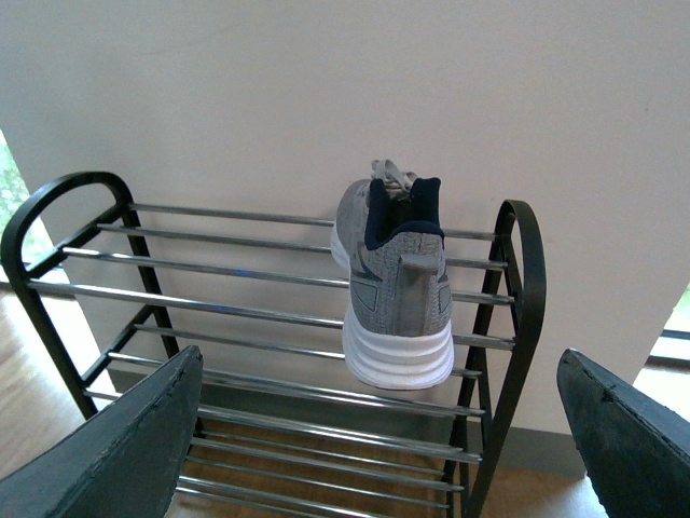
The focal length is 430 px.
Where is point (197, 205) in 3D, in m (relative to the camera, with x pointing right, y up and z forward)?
(-0.203, 0.081, 0.591)

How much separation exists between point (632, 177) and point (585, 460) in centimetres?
49.5

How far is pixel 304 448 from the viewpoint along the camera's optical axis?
0.851 m

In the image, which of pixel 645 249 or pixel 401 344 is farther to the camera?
pixel 645 249

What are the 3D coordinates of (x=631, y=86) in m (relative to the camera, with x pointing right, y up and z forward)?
(0.290, 0.180, 0.431)

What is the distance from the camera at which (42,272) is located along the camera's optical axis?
45.7 centimetres

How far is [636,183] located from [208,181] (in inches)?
20.47

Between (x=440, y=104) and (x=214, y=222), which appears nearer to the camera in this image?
(x=440, y=104)

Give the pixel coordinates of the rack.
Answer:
[270,314]

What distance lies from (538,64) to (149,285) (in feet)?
1.890

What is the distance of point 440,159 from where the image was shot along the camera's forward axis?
0.503 meters

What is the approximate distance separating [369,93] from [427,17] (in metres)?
0.093

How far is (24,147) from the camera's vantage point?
1.919 feet

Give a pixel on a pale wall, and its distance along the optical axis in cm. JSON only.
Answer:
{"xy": [323, 97], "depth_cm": 48.6}

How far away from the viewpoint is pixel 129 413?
0.074 meters

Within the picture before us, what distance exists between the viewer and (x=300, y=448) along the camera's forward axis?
83.3 cm

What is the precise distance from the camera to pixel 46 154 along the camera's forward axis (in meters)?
0.586

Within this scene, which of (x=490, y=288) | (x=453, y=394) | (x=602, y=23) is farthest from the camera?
(x=453, y=394)

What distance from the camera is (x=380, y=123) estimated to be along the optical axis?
0.492 meters
